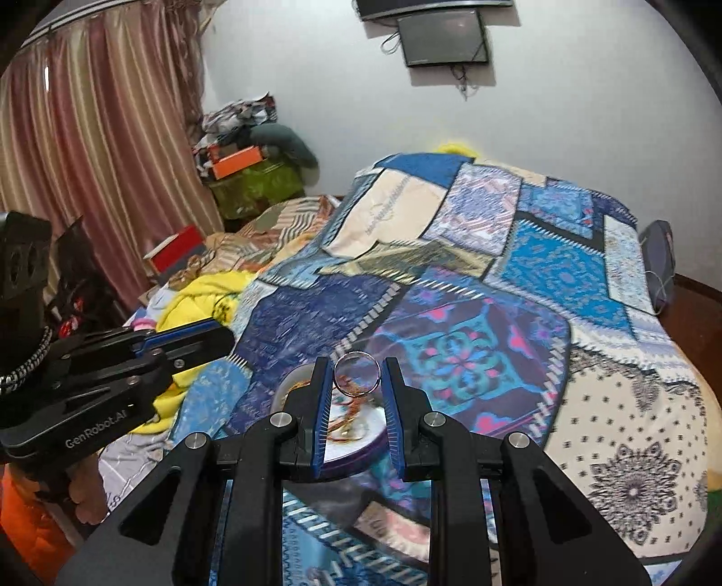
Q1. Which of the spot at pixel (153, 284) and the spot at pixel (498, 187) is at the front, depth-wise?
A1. The spot at pixel (498, 187)

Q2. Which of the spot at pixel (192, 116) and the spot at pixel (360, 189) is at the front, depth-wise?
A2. The spot at pixel (360, 189)

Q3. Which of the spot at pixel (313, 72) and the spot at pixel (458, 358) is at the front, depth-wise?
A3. The spot at pixel (458, 358)

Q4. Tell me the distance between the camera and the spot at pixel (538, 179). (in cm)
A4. Approximately 56.0 centimetres

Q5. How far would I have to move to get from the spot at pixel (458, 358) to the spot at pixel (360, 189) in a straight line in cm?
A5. Approximately 51.3 centimetres

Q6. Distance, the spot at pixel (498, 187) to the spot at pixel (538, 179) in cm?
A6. Approximately 14.3 centimetres

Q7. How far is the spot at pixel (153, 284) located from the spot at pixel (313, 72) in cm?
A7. Approximately 161.0 centimetres

